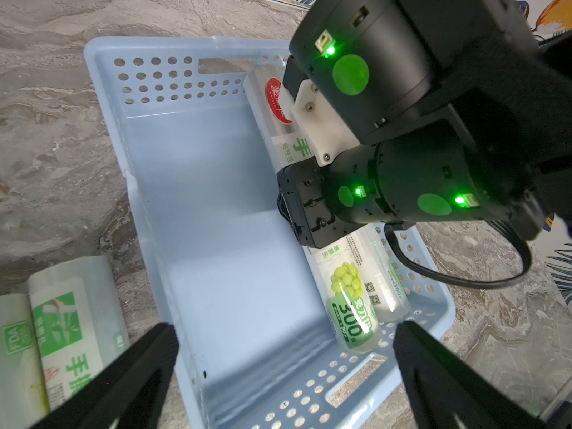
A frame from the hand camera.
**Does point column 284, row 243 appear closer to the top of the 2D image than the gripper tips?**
Yes

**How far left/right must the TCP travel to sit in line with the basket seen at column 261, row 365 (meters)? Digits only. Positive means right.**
-0.025

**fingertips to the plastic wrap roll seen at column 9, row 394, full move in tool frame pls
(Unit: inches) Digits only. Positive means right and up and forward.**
[-6.6, -2.9, 0.7]

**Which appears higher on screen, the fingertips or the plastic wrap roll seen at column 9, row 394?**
The fingertips

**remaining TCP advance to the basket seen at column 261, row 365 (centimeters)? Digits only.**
8.2

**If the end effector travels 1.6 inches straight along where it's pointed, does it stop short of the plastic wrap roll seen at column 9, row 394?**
No

